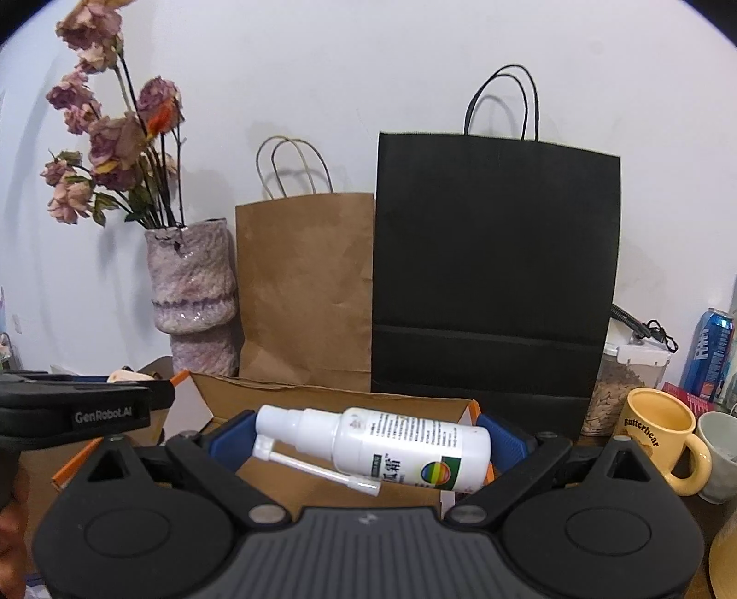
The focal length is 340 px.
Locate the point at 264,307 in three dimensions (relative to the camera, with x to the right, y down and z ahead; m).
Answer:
(-0.147, -0.035, 0.462)

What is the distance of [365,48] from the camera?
1.175 ft

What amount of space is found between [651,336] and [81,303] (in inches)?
46.53

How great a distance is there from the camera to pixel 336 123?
1.345ft

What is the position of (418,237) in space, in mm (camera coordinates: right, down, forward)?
(49, -96, 332)

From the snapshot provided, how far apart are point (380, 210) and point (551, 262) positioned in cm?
18.0

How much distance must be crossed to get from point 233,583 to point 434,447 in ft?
0.297

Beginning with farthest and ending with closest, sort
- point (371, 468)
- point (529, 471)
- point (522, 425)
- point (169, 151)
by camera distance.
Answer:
point (169, 151) > point (522, 425) > point (371, 468) > point (529, 471)

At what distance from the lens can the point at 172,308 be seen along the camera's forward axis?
420 millimetres

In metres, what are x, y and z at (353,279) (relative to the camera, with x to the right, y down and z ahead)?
(-0.019, -0.065, 0.414)

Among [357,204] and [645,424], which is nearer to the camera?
[645,424]

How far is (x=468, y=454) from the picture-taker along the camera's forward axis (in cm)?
11.4

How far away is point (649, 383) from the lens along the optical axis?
0.315 meters

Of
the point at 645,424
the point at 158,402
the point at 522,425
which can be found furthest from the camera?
the point at 522,425

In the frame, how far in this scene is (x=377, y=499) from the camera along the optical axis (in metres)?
0.296

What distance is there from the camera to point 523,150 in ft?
0.909

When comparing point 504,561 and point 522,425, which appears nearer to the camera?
point 504,561

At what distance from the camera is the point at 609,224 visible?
0.270m

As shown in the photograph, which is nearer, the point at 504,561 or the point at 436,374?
the point at 504,561

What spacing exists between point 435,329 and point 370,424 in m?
0.247

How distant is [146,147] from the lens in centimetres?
31.3

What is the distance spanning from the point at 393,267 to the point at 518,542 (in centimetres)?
31.8

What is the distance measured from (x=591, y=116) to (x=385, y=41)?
0.990 feet
